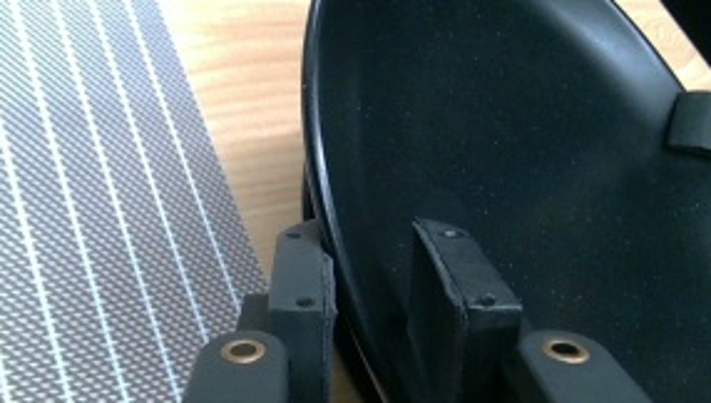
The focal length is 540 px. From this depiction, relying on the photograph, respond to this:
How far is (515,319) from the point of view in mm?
74

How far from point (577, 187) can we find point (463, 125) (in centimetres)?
5.2

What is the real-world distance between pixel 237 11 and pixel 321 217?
0.162 meters

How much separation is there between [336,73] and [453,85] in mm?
61

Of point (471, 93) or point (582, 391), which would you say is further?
point (471, 93)

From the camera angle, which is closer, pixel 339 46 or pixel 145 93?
pixel 339 46

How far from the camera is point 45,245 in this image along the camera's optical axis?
5.59 inches

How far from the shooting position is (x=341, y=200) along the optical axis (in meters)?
0.104

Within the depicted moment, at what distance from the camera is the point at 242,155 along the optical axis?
7.58 inches

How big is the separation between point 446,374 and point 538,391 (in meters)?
0.019

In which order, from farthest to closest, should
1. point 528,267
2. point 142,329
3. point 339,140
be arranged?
point 528,267 > point 142,329 > point 339,140

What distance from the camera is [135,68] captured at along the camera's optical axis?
0.187m

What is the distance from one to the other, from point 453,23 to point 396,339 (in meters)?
0.132

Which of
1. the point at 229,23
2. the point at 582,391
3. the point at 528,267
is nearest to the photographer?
the point at 582,391

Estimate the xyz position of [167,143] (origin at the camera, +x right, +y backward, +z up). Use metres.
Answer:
(-0.063, -0.178, 0.019)

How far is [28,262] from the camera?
0.452ft

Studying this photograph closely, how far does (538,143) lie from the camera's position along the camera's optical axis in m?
0.197

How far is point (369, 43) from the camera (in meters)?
0.160

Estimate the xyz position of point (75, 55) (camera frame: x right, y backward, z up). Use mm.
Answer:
(-93, -177, 48)

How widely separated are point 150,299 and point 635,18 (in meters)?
0.465

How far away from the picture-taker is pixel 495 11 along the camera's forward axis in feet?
0.673

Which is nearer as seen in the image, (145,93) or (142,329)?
(142,329)

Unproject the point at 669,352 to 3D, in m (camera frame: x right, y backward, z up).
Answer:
(0.106, -0.184, -0.051)
